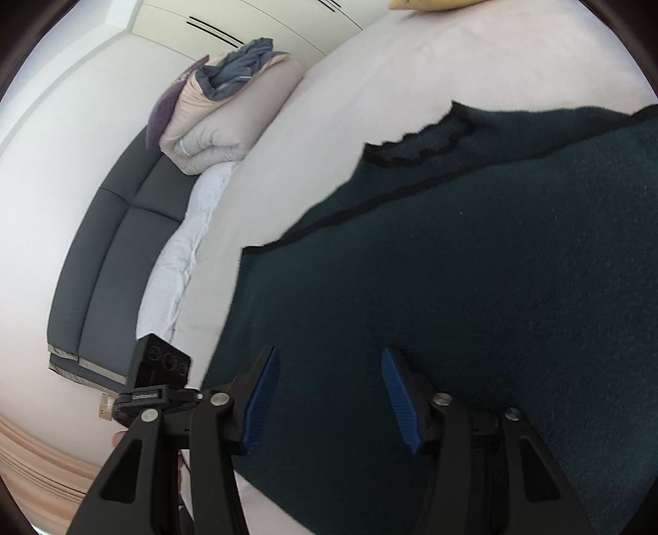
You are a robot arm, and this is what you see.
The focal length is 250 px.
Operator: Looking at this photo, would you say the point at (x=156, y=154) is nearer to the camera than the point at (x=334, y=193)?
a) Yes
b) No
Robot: b
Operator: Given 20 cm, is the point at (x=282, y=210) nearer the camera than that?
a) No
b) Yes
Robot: a
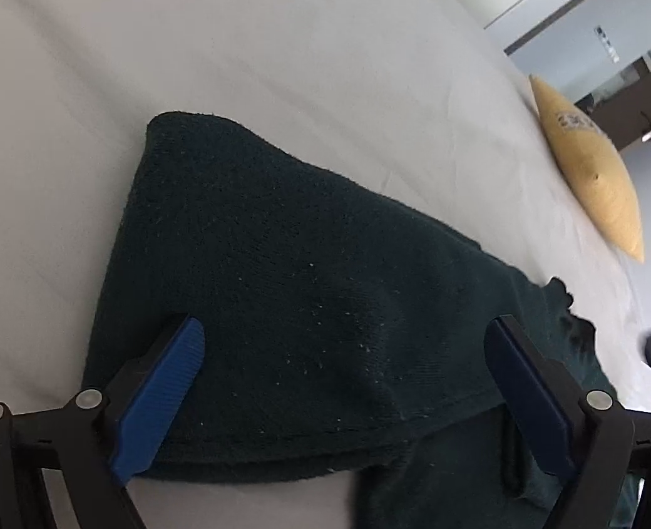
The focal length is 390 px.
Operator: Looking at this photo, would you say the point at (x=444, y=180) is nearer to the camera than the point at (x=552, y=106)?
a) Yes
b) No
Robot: a
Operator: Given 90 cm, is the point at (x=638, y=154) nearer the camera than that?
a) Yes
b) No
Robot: b
